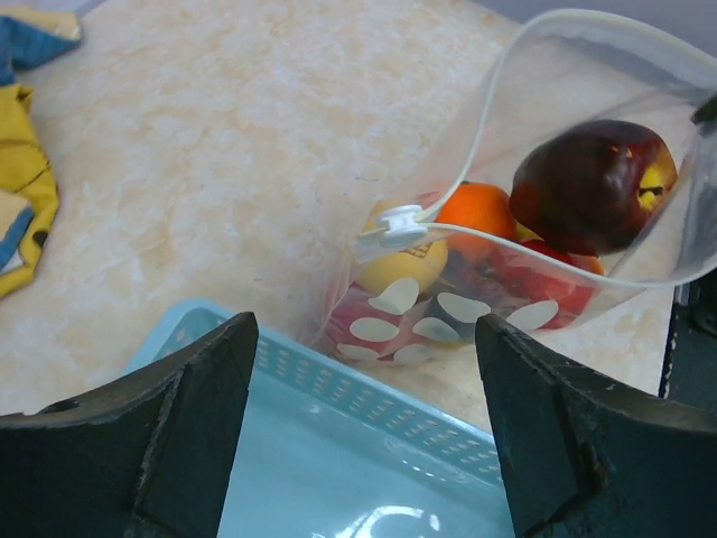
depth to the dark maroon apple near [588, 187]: 23 cm
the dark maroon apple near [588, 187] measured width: 7 cm
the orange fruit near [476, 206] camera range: 27 cm
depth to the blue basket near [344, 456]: 32 cm
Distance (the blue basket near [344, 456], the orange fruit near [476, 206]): 20 cm
